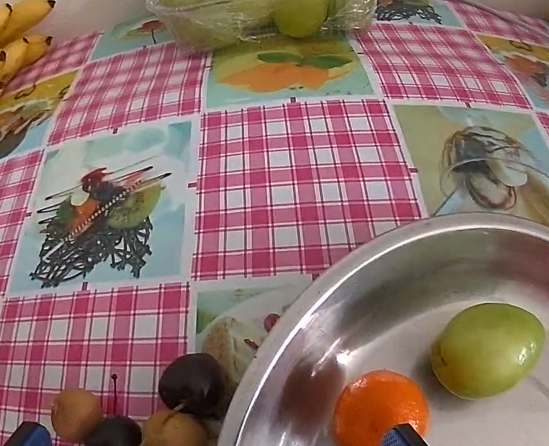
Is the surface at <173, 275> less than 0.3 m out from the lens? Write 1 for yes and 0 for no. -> 1
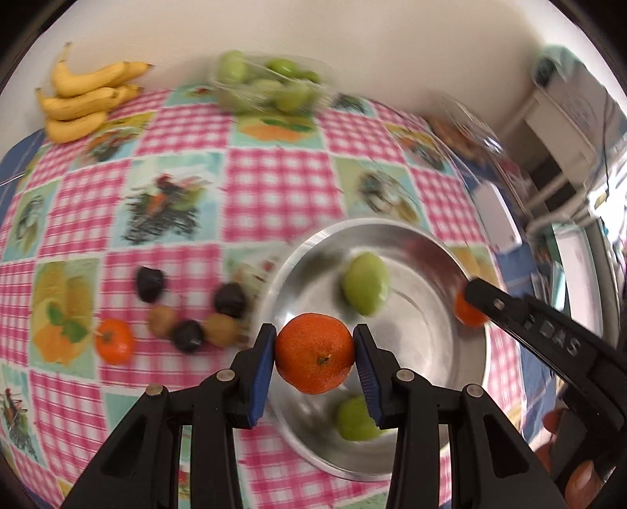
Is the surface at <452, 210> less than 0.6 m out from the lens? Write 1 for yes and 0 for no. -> 1
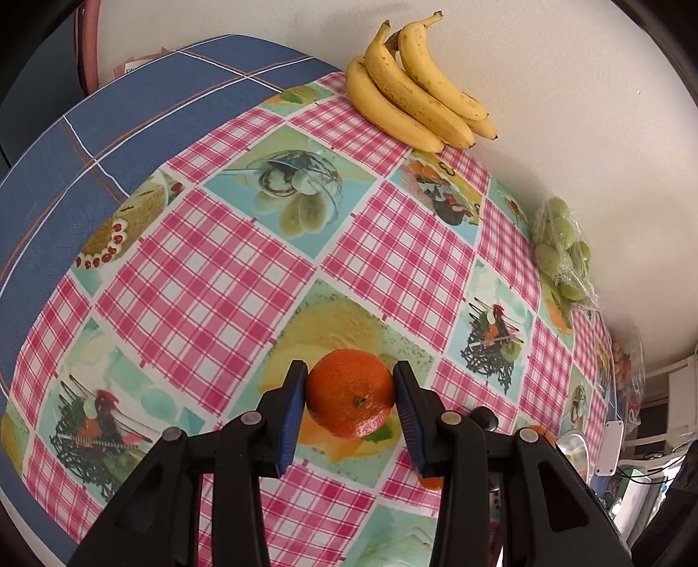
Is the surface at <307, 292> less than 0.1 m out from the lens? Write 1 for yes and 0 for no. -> 0
